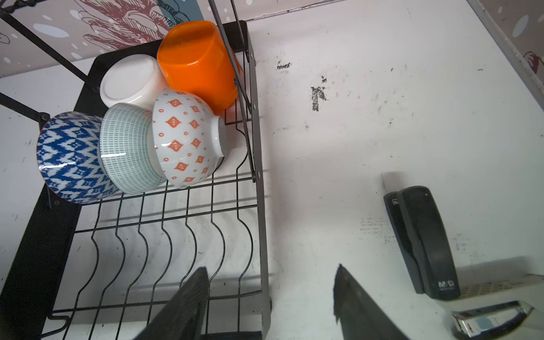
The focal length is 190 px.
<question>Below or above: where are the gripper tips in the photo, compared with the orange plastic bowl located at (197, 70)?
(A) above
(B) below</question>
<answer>B</answer>
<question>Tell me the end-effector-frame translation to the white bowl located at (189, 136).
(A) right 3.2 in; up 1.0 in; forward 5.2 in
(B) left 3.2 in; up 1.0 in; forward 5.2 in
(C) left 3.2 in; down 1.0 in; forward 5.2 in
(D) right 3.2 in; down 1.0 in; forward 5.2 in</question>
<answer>B</answer>
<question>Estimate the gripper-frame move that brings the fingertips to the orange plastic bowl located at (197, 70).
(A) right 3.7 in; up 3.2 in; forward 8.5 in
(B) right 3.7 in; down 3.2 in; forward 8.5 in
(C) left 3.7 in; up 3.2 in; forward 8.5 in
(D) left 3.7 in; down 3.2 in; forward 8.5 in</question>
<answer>C</answer>
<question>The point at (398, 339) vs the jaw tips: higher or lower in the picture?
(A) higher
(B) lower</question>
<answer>B</answer>
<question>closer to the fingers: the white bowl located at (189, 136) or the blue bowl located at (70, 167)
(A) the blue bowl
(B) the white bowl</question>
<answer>B</answer>
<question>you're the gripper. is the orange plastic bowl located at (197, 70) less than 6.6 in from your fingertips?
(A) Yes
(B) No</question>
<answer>B</answer>
